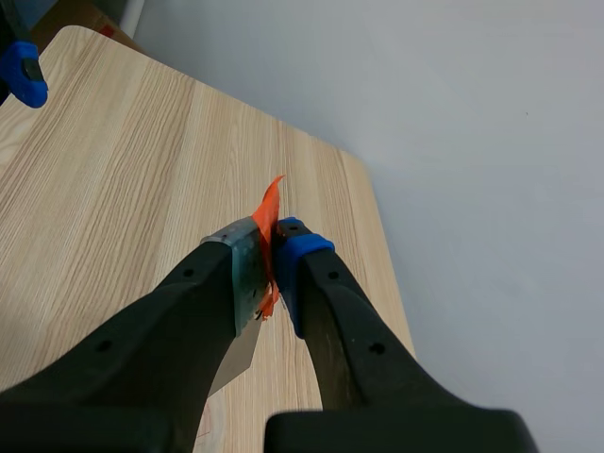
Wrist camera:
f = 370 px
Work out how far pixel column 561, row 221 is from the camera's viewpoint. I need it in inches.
Around 28.2 inches.

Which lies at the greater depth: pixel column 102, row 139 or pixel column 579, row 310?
Probably pixel column 579, row 310.

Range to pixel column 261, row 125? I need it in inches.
Around 27.8 inches.

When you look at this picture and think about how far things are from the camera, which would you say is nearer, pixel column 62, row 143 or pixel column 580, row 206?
Pixel column 62, row 143, by the look of it.

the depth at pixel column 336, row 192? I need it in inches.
Somewhere near 28.1 inches.

